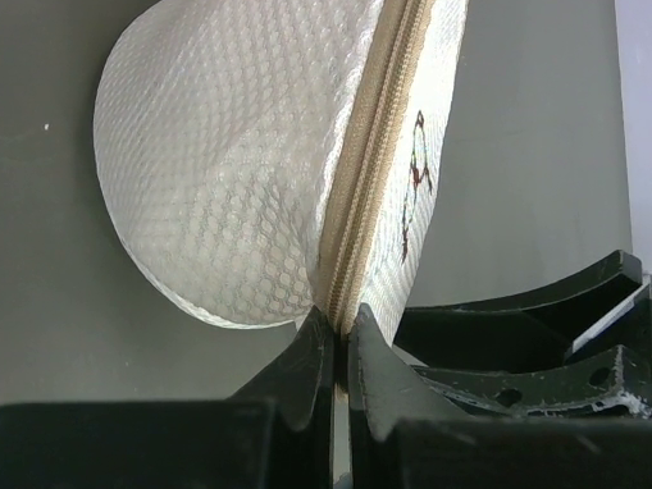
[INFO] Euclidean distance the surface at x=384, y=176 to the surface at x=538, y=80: 16 in.
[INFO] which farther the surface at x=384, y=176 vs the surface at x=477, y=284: The surface at x=477, y=284.
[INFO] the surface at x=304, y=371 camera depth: 4 in.
